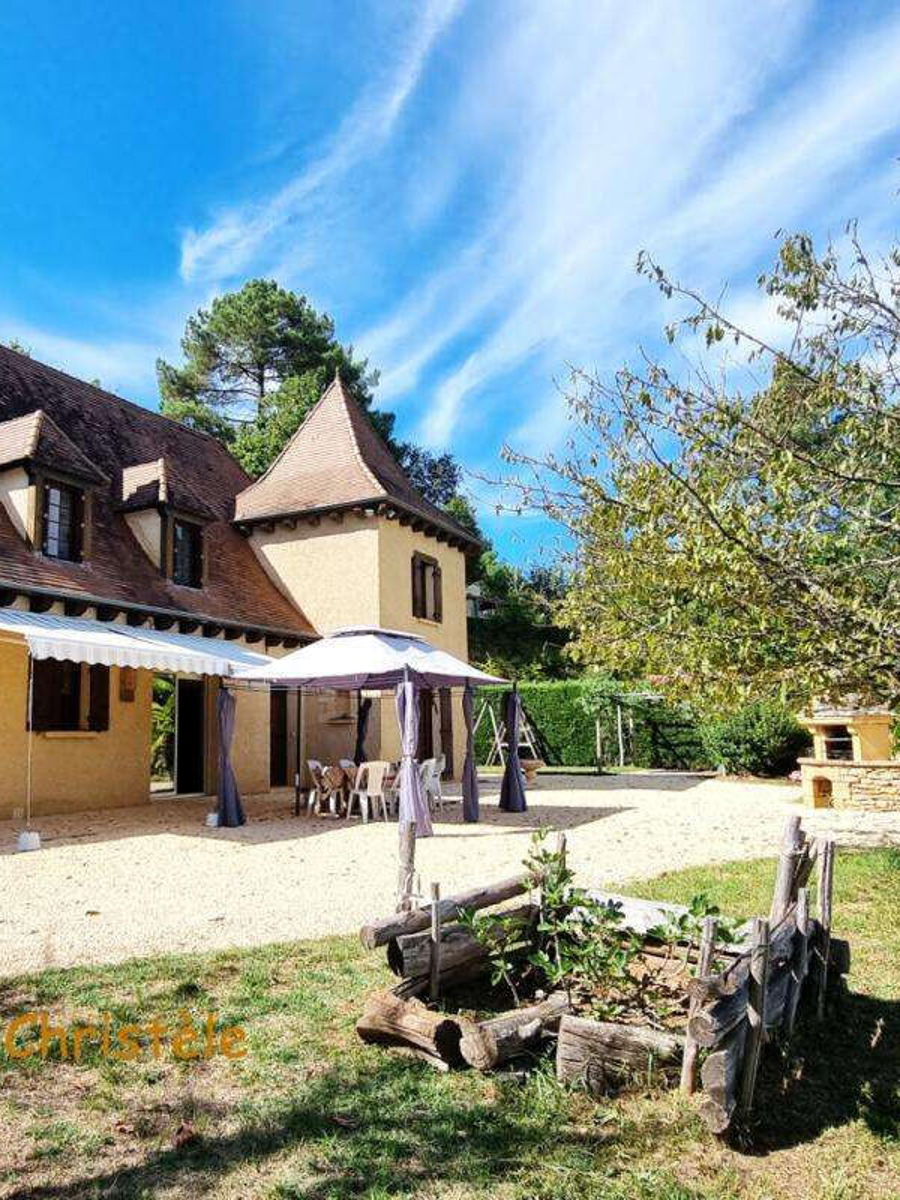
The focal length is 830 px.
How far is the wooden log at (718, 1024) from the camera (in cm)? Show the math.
Endpoints: (692, 1037), (746, 996)
Real size ~ 26.9 cm
Apparent size = sqrt((746 - 692)**2 + (1037 - 996)**2) = 68 px
Depth = focal length * real size / apparent size = 830 * 26.9 / 68 = 328.3 cm
